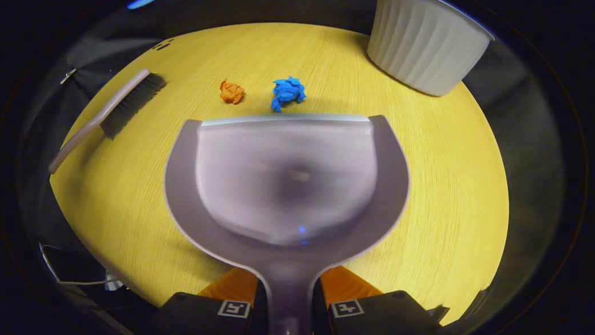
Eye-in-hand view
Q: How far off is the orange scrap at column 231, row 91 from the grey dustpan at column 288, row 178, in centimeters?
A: The distance is about 13.7 centimeters.
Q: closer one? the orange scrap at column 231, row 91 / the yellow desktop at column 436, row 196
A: I'd say the yellow desktop.
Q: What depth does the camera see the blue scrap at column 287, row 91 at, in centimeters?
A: 17.8 centimeters from the camera.
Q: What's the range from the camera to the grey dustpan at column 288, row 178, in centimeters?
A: 16.2 centimeters, roughly.
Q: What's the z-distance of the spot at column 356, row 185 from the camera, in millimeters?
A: It's roughly 159 millimeters from the lens.
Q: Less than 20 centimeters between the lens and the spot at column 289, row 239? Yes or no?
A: yes
